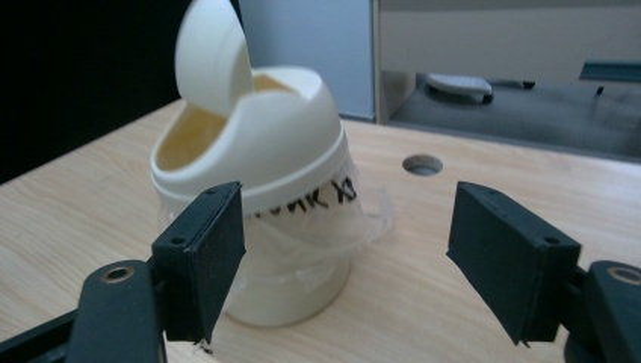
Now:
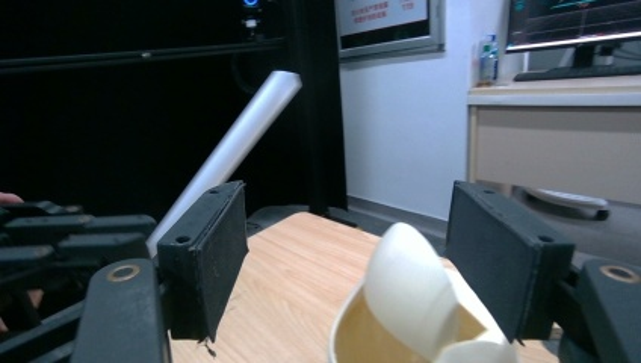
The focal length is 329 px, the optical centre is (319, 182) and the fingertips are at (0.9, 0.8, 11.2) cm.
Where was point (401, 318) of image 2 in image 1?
[197, 77]
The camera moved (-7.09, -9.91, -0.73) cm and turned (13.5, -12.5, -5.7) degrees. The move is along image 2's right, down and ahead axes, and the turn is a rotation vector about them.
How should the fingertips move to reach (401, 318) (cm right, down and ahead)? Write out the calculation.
Match in image 1: (197, 77)
Lens distortion: small
Without the rotation = (197, 77) rotated by (-13.5, 12.5, 5.7) degrees = (284, 154)
Parallax in y = 154 - 318 = -164 px
Pixels from centre = 154 - 182 = -28 px
Depth = (focal length × move down - pixels from centre × move ahead) / parallax = (329 × (-9.91) - (-28) × (-0.73)) / (-164) = (-3260.39 - 20.44) / (-164) = -3280.83 / (-164) = 20.0 cm
Right of the camera = (x - centre x) × depth / focal length = (401 - 319) × 20.0 / 329 = 5.0 cm
Down from the camera = (y - centre y) × depth / focal length = (318 - 182) × 20.0 / 329 = 8.3 cm
Offset = (right, down, depth) - fingertips = (5.0, 8.3, 20.0) - (0.9, 0.8, 11.2) = (4.1, 7.5, 8.8) cm
Would closing now pinch that exact spot? no
